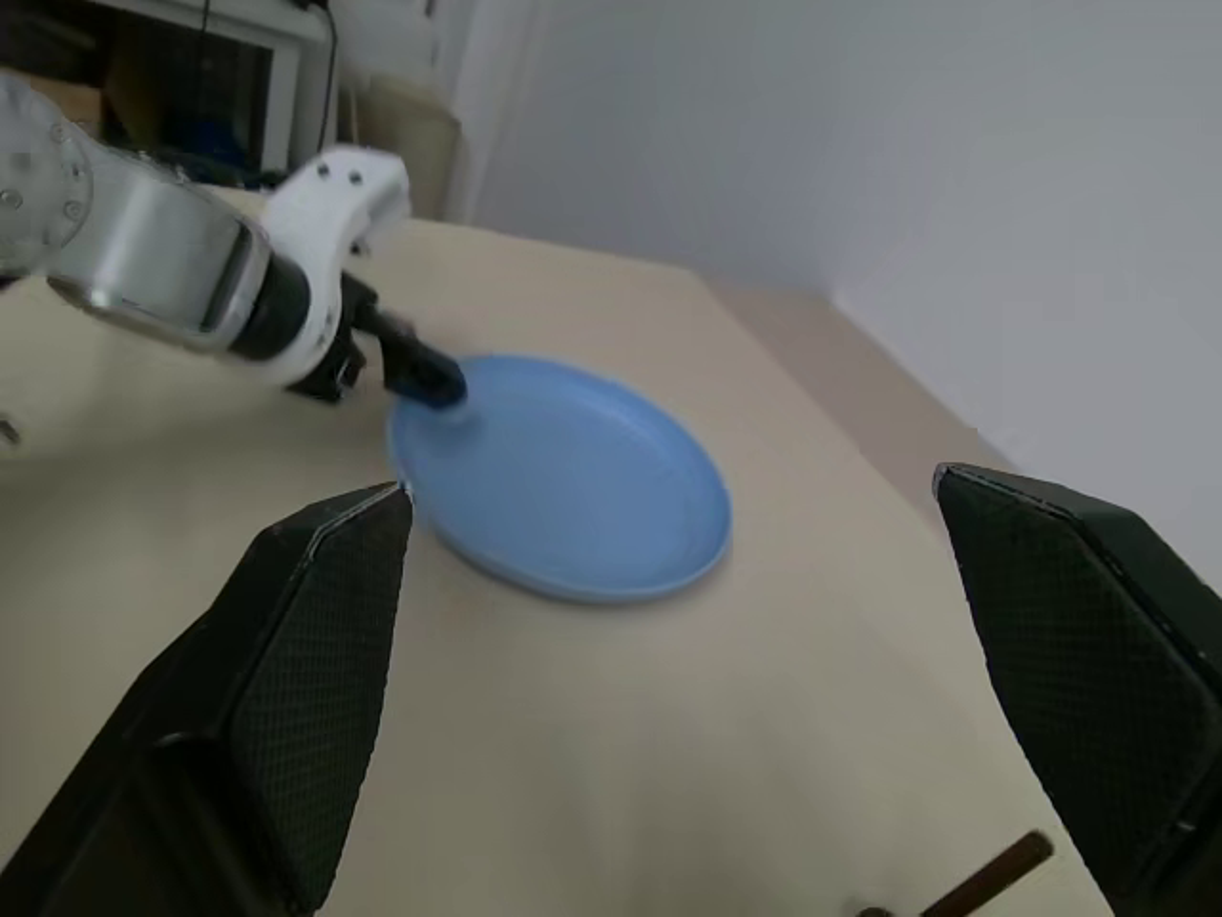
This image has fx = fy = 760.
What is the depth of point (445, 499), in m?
0.37
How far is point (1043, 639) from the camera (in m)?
0.08
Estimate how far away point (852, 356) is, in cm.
76.1
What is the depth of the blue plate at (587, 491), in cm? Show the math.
Physical size ≈ 19.4 cm
Edges: (390, 419), (729, 543)
Size in the image = √((729 − 390)² + (543 − 419)²) = 361 px
Distance from the camera = focal length × physical size / size in the image = 760 × 19.4 / 361 = 40.8 cm
